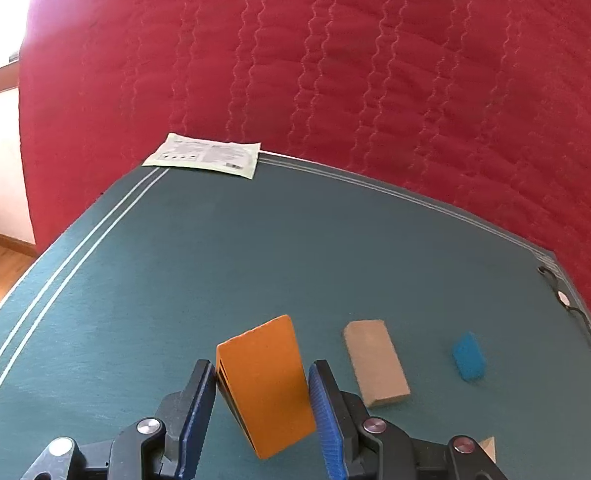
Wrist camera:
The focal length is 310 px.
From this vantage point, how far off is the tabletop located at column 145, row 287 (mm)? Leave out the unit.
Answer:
200
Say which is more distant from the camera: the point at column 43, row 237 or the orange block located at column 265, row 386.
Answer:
point at column 43, row 237
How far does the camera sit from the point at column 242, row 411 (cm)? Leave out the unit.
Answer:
9.7
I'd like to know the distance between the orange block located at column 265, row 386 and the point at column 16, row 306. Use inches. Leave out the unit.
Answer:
8.0
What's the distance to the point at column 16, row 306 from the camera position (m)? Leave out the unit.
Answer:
0.151
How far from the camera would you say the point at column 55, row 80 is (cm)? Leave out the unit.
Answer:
41.0
